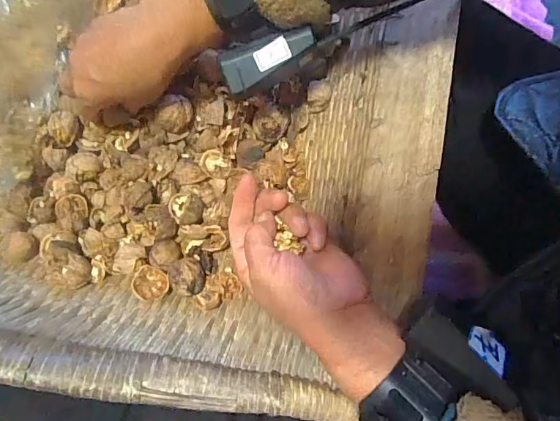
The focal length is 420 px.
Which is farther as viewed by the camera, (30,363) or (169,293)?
(169,293)

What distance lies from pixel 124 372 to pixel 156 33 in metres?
0.231

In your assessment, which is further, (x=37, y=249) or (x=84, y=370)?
(x=37, y=249)

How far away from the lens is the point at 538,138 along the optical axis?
0.319 meters

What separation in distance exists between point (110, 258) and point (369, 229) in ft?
0.738

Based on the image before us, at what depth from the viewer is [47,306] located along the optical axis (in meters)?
0.345

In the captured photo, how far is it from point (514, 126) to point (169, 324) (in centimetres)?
30.5

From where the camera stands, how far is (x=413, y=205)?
1.033 feet

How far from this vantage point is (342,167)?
34.0 centimetres

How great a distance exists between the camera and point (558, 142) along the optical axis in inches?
12.47

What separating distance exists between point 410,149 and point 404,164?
1.2cm

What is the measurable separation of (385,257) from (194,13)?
0.213 meters

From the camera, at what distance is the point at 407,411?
244 mm

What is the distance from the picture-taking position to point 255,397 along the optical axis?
281 mm

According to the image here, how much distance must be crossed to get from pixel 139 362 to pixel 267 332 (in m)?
0.094

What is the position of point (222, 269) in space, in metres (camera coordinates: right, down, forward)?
(-0.048, 0.050, 0.353)

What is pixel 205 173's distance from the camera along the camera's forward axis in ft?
1.211

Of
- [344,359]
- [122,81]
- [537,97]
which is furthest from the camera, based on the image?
[537,97]

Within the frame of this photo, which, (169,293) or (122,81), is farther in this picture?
(169,293)

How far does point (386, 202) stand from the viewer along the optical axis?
0.317 meters

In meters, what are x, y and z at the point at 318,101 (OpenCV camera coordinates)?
(0.031, -0.089, 0.349)

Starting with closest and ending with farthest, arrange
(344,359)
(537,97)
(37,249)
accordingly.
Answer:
(344,359), (537,97), (37,249)

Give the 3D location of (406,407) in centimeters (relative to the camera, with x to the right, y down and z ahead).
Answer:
(7.2, 11.3, 24.5)
